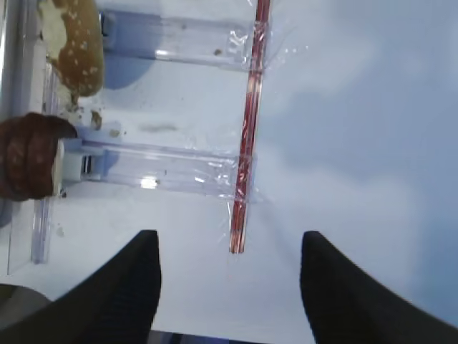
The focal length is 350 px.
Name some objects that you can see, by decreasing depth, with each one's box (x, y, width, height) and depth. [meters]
clear plastic strip: [31, 63, 28, 201], 0.299 m
clear plastic strip: [82, 142, 158, 57], 0.293 m
red copper strip: [230, 0, 41, 254], 0.293 m
clear plastic strip: [100, 11, 154, 59], 0.285 m
dark brown pastry: [0, 113, 77, 88], 0.236 m
brown bread roll: [38, 0, 66, 103], 0.209 m

